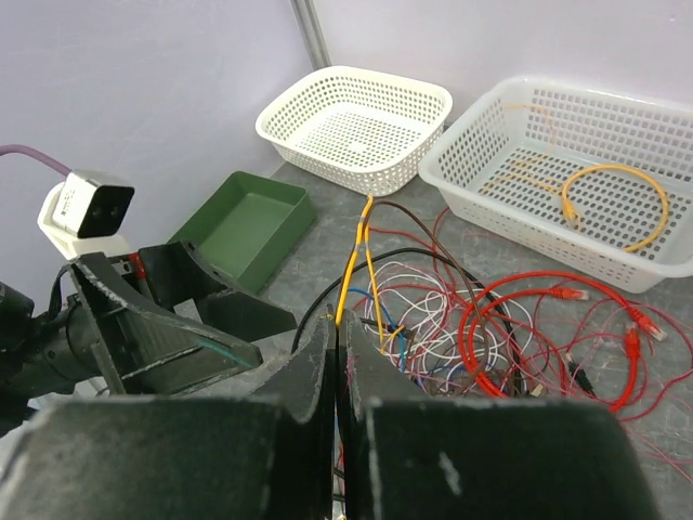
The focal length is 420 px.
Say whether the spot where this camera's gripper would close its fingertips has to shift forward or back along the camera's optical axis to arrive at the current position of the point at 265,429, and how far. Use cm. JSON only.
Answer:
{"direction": "back", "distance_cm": 11.0}

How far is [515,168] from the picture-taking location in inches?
26.73

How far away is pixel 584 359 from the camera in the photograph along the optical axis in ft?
1.580

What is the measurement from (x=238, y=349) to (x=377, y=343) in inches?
13.01

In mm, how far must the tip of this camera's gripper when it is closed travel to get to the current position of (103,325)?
170

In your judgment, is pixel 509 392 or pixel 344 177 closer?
pixel 509 392

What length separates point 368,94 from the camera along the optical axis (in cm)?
85.8

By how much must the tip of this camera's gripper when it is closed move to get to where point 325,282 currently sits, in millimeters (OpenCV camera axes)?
(-27, 12, 501)

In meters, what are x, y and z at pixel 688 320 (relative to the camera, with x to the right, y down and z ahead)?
(0.392, 0.067, 0.477)

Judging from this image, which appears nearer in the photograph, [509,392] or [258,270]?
[509,392]

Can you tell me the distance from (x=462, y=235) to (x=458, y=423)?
625 mm

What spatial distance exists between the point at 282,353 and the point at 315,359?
0.513 metres

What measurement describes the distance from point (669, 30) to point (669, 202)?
0.698 ft

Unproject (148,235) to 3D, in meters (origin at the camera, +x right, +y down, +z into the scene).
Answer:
(-0.360, -0.047, 0.775)

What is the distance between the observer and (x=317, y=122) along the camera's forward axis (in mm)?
907

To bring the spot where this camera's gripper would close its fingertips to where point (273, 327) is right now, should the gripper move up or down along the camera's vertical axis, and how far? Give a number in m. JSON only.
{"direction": "down", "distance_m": 0.034}

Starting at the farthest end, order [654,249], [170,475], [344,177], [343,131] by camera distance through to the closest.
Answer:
[343,131] > [344,177] > [654,249] > [170,475]

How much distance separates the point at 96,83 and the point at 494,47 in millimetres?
609

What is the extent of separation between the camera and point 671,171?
0.577 m

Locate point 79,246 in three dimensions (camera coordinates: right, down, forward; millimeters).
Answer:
(-176, -10, 279)

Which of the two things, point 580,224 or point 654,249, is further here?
point 580,224

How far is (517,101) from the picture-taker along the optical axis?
668 mm

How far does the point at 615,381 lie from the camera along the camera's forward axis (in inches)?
18.04

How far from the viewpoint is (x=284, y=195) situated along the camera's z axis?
759mm

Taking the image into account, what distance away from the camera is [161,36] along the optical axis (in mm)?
665

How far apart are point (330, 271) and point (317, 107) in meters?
0.429

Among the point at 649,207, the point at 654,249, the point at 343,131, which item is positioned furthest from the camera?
the point at 343,131
